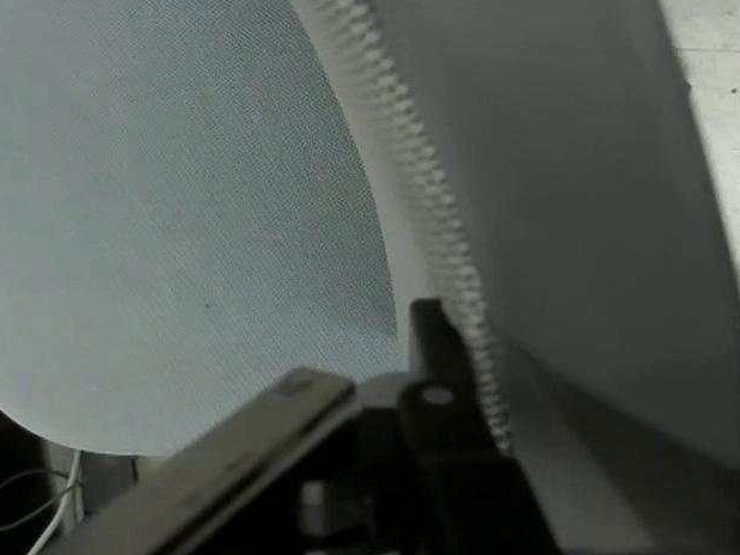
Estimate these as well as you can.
<question>Say which is more distant from the camera: point <556, 134> or point <734, 117>.</question>
<answer>Point <734, 117></answer>
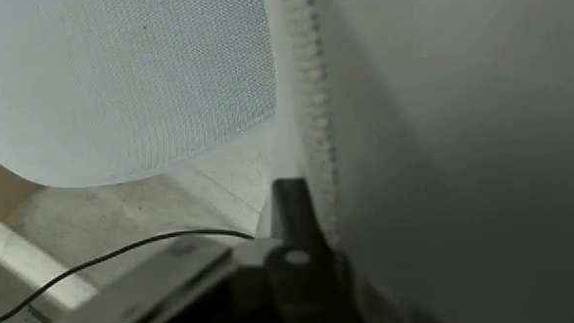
<question>Say which is more distant from the camera: point <152, 191> or point <493, 257>.</question>
<answer>Point <152, 191></answer>
